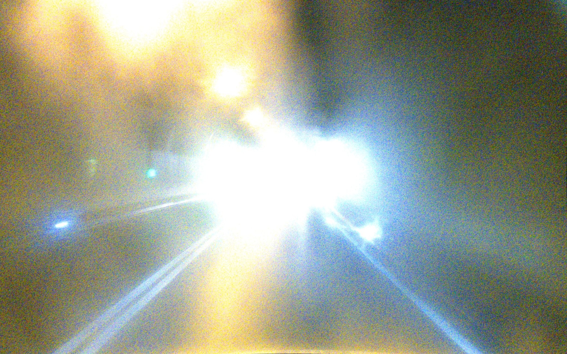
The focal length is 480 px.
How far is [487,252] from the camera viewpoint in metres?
7.81

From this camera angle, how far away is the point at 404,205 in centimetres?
1341

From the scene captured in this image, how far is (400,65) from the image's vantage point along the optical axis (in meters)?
12.7

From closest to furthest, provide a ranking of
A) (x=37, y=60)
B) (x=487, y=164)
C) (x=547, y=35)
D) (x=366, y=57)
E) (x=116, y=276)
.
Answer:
(x=547, y=35), (x=116, y=276), (x=487, y=164), (x=37, y=60), (x=366, y=57)

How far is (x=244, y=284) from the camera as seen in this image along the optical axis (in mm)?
6676

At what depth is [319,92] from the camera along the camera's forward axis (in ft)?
70.4

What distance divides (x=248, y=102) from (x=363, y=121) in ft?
20.6

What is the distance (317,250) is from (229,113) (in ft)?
66.4

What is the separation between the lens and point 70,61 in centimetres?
1400

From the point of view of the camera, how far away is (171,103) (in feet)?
76.8

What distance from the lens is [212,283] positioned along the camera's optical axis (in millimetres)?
6622

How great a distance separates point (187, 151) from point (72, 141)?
53.2ft

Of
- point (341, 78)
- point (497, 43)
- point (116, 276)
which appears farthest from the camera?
point (341, 78)

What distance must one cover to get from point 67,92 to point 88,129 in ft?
7.70

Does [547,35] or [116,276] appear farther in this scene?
[116,276]

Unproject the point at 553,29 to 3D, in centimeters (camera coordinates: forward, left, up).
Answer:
(603, -335, 174)

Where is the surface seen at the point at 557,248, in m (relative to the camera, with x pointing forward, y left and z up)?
(5.87, -3.31, -0.88)

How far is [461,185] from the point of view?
940 centimetres

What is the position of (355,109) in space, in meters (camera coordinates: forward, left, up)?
(21.38, -3.00, 2.78)

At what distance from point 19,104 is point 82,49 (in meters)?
2.18

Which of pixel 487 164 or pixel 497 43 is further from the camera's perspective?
pixel 487 164

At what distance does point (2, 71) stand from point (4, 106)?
36.6 inches

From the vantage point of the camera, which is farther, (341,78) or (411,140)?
(341,78)
